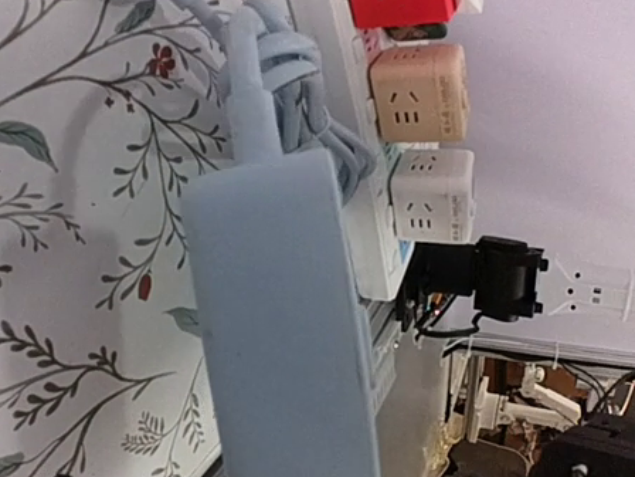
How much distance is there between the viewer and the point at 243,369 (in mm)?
77

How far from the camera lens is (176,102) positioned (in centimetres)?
18.9

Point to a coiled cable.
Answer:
[277, 67]

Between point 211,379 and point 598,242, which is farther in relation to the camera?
point 598,242

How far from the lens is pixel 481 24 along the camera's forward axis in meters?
0.621

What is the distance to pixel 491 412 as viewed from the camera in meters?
1.320

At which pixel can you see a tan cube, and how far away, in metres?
(418, 94), 0.295 metres

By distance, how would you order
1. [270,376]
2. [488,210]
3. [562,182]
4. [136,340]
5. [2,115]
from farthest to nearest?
1. [488,210]
2. [562,182]
3. [136,340]
4. [2,115]
5. [270,376]

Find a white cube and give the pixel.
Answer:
[433,196]

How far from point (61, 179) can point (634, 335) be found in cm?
85.2

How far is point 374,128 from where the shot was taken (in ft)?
1.042

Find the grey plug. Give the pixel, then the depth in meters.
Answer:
(291, 395), 0.076 meters

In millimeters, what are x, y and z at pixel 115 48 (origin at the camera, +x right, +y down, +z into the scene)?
(-72, -70, 157)

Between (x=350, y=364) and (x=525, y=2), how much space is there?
67.6cm

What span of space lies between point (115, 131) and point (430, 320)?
21.33 inches

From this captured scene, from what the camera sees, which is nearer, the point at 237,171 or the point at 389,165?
the point at 237,171

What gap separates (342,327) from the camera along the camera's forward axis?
76 millimetres

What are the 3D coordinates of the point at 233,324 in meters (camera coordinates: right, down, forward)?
(-0.014, 0.014, 0.078)

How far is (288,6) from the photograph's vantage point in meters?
0.268

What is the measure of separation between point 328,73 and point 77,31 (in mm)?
169

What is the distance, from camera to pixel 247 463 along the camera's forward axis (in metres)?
0.076
